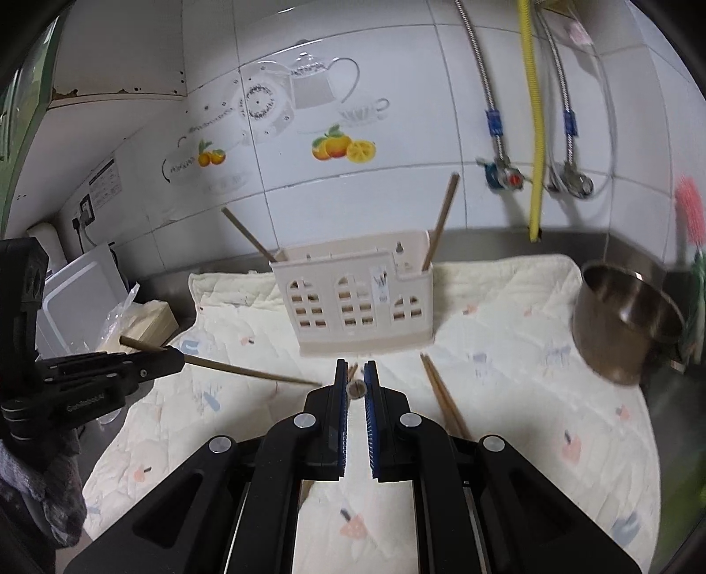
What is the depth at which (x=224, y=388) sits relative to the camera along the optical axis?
337 millimetres

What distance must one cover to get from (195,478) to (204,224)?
20.95 inches

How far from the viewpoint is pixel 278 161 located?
1.306 feet

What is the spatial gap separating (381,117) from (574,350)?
1.419ft

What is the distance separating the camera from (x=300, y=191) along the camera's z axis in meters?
0.421

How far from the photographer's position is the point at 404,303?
0.326 m

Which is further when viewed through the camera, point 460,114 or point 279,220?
point 279,220

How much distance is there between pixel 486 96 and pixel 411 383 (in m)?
0.429

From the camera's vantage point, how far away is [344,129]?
359mm

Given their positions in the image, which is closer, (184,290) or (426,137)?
(426,137)

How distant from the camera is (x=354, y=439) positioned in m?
0.249

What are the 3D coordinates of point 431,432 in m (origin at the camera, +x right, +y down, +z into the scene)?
(0.024, 0.040, 0.073)

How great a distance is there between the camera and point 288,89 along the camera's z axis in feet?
1.079

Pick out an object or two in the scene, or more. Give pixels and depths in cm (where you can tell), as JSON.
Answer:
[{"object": "steel pot", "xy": [626, 326]}, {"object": "cream utensil holder", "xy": [358, 310], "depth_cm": 33.1}]

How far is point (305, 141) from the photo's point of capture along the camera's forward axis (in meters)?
0.375

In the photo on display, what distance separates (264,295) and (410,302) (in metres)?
0.272

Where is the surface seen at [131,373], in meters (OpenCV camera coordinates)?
(-0.131, 0.043, 0.117)
